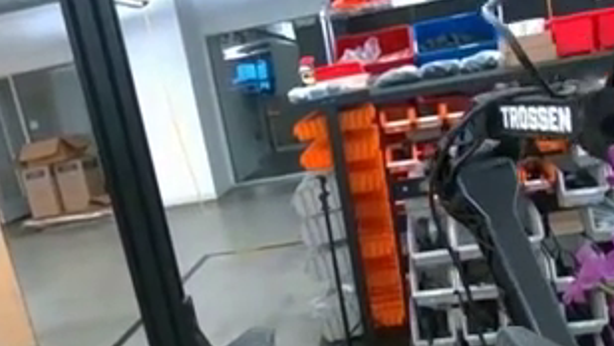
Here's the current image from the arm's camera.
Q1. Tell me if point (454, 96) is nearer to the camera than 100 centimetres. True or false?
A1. False.

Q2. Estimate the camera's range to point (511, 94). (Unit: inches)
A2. 22 inches.

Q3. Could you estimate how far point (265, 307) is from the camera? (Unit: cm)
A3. 359 centimetres.

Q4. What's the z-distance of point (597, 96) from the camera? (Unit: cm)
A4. 44 centimetres.

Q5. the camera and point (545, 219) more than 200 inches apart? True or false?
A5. False.

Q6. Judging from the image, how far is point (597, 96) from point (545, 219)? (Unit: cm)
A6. 181 centimetres.

